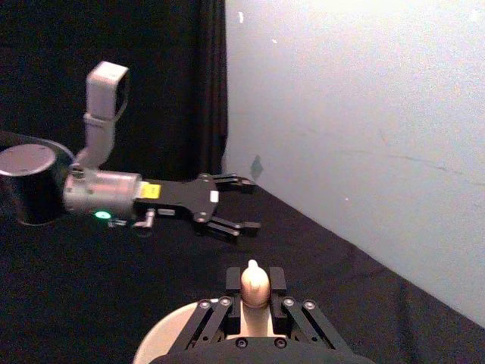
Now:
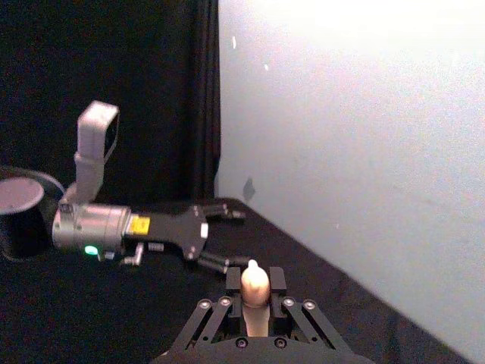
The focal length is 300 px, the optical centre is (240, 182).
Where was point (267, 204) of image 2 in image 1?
[275, 180]
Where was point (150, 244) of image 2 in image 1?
[160, 210]
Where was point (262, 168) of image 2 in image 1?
[270, 144]
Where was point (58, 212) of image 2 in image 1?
[70, 177]
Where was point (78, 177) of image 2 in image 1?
[88, 138]
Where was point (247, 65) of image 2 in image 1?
[254, 40]
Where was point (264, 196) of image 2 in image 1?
[271, 172]
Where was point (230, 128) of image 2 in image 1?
[237, 106]
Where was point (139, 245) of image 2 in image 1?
[149, 210]
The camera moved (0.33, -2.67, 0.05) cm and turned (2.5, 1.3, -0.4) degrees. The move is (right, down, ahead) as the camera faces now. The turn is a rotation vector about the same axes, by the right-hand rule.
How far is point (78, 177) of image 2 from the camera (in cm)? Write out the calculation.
Same point in image 1: (88, 138)
Lens distortion: small
With the camera's turn undone = (88, 138) rotated by (-2.5, -1.3, 0.4) degrees = (80, 150)
Disparity in y = 150 - 177 = -27 px
Pixels from centre = 150 - 182 = -32 px
Depth = (focal length * move down - pixels from centre * move ahead) / disparity = (300 * (-2.67) - (-32) * 0.05) / (-27) = (-801 - (-1.6)) / (-27) = -799.4 / (-27) = 29.6 cm
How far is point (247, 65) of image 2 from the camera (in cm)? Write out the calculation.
Same point in image 1: (254, 40)
Lens distortion: small
With the camera's turn undone = (254, 40) rotated by (-2.5, -1.3, 0.4) degrees = (248, 56)
Disparity in y = 56 - 65 = -9 px, too small to triangulate
Depth ≈ 79.8 cm
